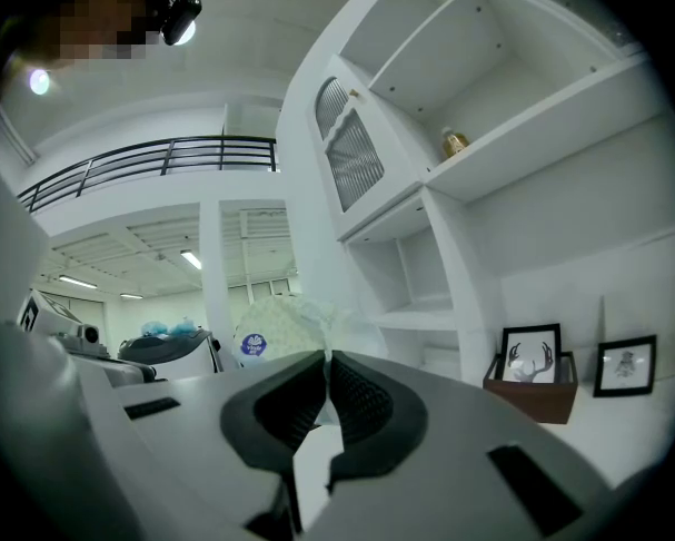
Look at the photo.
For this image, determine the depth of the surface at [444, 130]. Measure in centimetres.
32.8 centimeters.

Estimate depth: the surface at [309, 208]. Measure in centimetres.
131.7 centimeters.

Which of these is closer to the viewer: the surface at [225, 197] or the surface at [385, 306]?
The surface at [385, 306].

